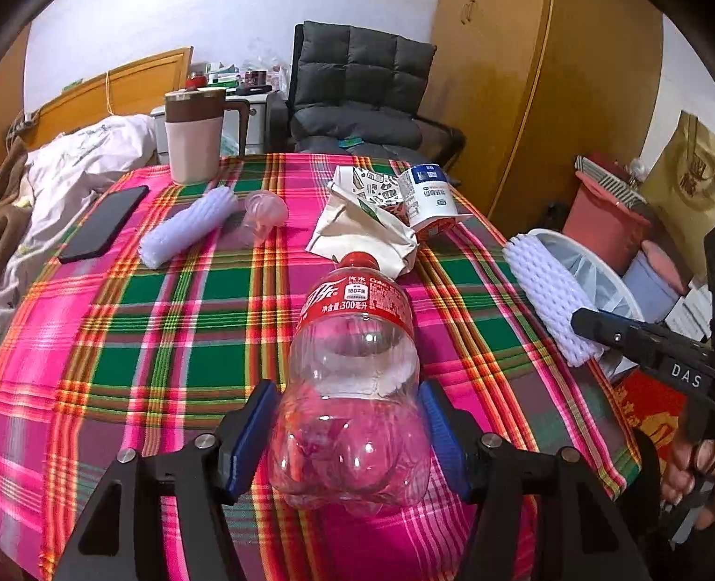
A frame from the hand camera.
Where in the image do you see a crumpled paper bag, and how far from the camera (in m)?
x=368, y=225, 0.225 meters
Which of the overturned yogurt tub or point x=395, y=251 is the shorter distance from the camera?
point x=395, y=251
